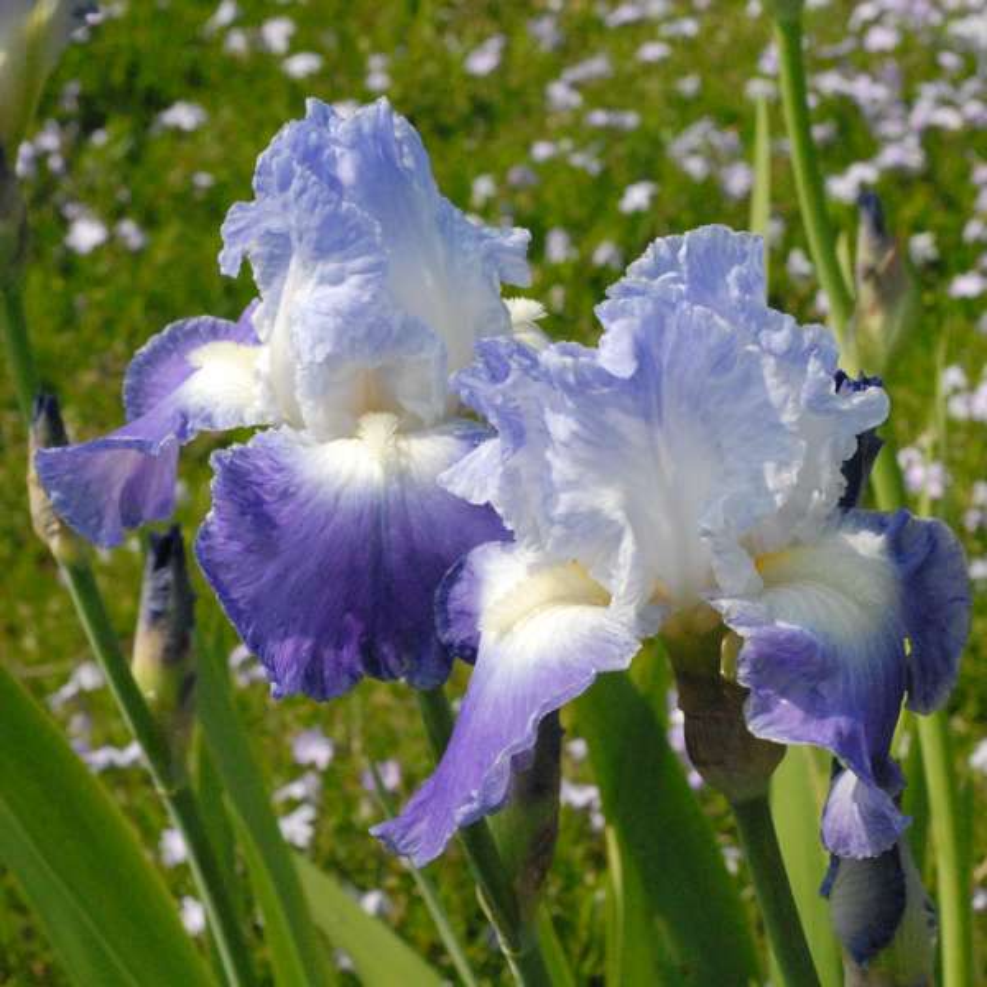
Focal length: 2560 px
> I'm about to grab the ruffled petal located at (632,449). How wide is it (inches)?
2.7
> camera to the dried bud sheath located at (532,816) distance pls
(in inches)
23.5
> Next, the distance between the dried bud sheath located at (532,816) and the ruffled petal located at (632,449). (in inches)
4.1
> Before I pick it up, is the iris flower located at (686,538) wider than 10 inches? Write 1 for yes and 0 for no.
0
